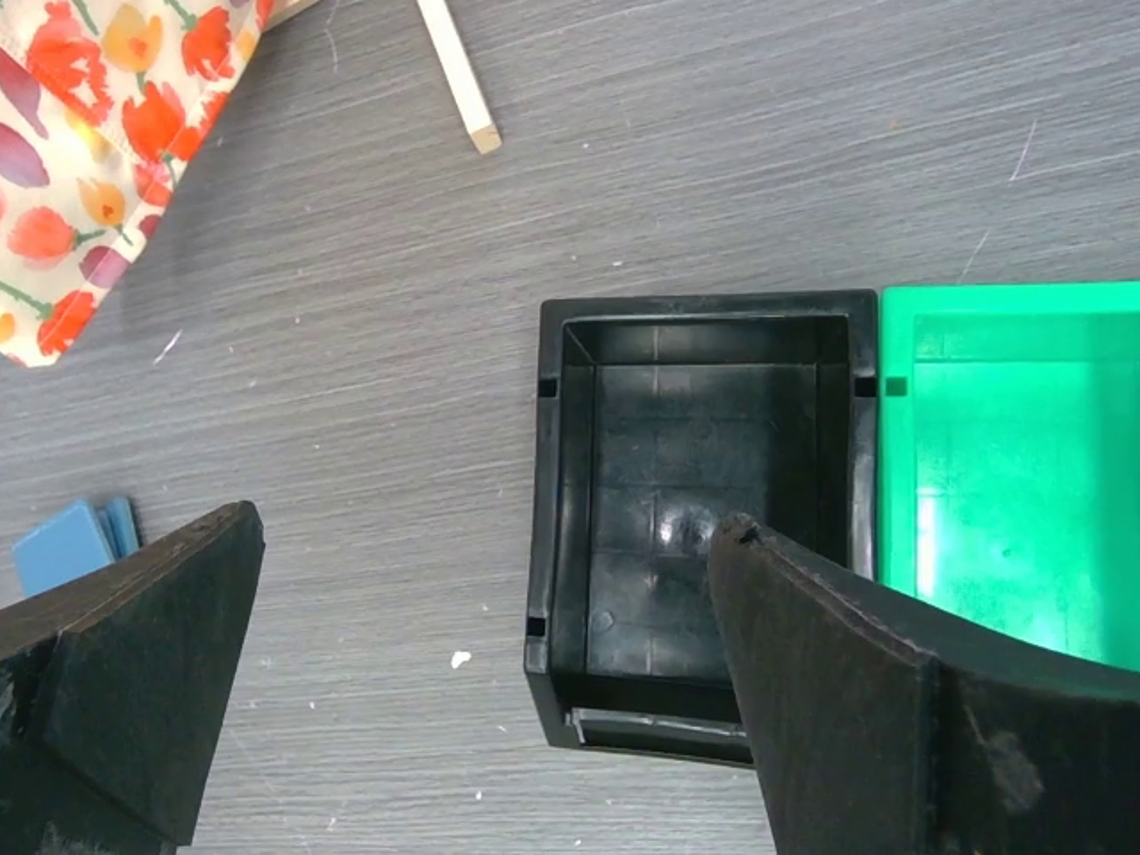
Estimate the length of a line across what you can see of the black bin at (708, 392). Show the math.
True span ≈ 17.8 cm
Edge pixels: (691, 757), (713, 298)
Span in the image = √((713 − 691)² + (757 − 298)²) = 460 px
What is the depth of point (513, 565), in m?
0.368
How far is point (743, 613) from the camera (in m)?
0.129
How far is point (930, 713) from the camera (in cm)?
7.4
